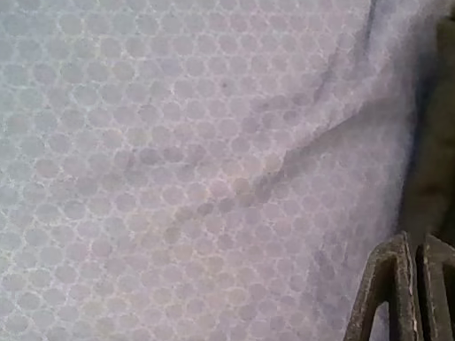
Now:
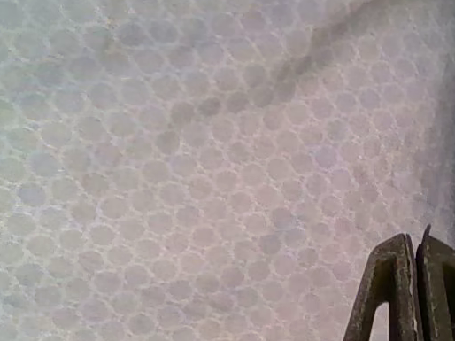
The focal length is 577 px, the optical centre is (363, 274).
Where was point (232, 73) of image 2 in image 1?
[223, 184]
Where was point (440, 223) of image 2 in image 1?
hidden
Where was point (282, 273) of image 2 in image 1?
[257, 335]
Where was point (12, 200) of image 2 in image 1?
[50, 278]
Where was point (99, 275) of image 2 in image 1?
[112, 336]
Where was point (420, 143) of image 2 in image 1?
[368, 233]
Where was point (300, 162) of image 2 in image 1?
[273, 249]
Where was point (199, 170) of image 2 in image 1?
[195, 256]
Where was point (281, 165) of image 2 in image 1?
[258, 251]
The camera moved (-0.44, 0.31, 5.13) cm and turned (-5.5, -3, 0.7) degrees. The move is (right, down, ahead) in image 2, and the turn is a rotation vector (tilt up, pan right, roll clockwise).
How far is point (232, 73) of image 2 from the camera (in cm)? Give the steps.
Match in image 1: (223, 184)
Lens distortion: small
With the camera's turn undone = (223, 184) rotated by (5.5, 3, -0.7) degrees = (251, 129)
Disparity in y = 129 - 73 = 56 px
Pixels from centre = 129 - 274 = -145 px
Depth = (focal length * move down - pixels from centre * move ahead) / disparity = (577 * 0.31 - (-145) * 5.13) / 56 = (178.87 - (-743.85)) / 56 = 922.72 / 56 = 16.5 cm
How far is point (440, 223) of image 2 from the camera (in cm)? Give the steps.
Match in image 1: hidden, so can't triangulate
Depth: about 20.7 cm
